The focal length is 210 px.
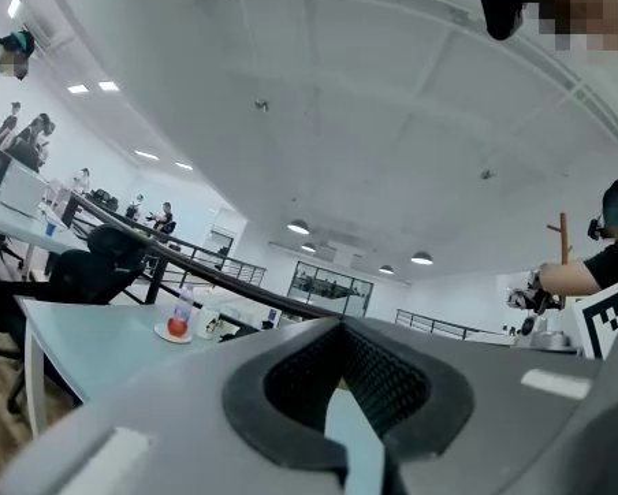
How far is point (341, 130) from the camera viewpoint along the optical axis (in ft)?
10.46

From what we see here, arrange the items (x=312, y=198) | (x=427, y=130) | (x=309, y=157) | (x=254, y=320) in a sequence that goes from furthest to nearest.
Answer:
1. (x=254, y=320)
2. (x=312, y=198)
3. (x=309, y=157)
4. (x=427, y=130)

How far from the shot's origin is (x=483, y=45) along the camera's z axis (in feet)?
3.27

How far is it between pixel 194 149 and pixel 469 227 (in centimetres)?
607.7

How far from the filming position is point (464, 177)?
9.743ft

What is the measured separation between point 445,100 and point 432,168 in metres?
1.48

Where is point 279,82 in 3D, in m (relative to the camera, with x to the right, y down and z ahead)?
(-0.529, -2.472, 2.553)

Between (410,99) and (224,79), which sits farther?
(224,79)

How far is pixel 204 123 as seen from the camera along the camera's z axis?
2772 millimetres

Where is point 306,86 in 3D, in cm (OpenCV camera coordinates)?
(-9.9, -235.3, 250.0)

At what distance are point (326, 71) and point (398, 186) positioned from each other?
2.81 metres

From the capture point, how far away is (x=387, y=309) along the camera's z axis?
704.2cm

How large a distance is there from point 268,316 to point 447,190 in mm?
7441

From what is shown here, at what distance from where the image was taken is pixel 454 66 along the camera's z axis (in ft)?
4.53

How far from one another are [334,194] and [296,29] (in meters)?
3.98

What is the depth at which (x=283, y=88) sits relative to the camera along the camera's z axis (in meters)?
2.64

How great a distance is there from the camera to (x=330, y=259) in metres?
7.56

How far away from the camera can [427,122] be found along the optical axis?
230.3cm

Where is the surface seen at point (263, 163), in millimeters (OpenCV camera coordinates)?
(-1134, -1976, 4653)

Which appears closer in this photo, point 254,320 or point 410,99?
point 410,99

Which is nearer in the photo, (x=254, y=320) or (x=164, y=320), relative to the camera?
(x=164, y=320)

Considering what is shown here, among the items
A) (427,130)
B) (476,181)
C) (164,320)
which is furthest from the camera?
(476,181)

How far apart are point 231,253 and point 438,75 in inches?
242.14
